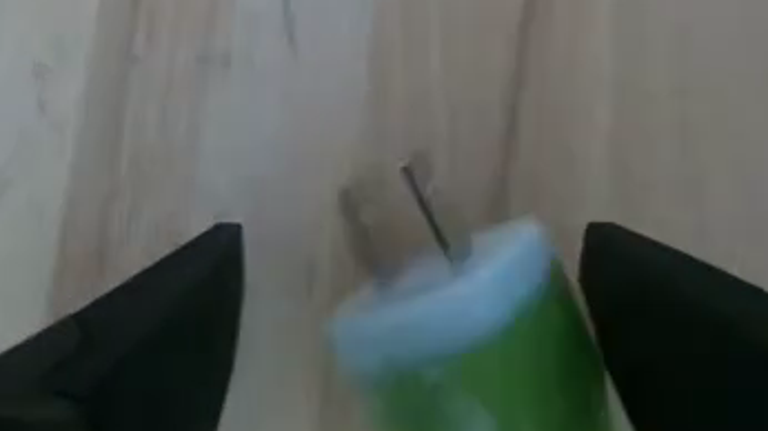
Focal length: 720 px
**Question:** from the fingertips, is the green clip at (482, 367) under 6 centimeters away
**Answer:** Yes

